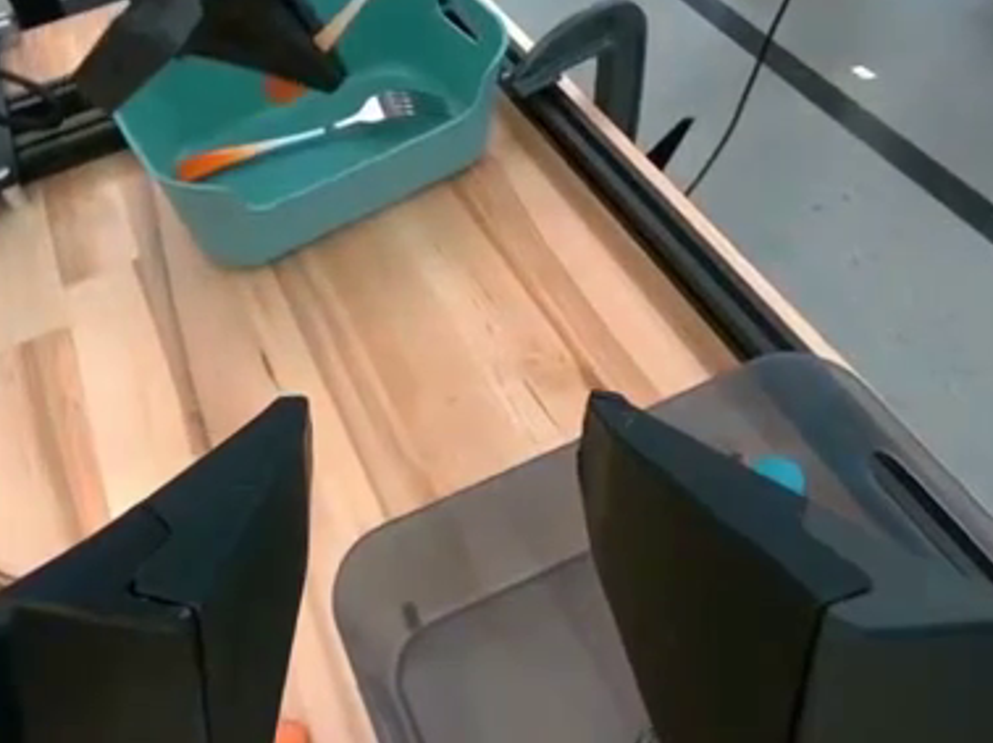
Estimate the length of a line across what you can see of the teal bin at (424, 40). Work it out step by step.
Physical size ≈ 19.9 cm
Edges: (164, 189), (504, 29)
Size in the image = sqrt((504 - 164)^2 + (189 - 29)^2) = 376 px
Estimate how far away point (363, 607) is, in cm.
31.3
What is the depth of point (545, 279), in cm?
44.0
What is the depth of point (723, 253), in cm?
41.5
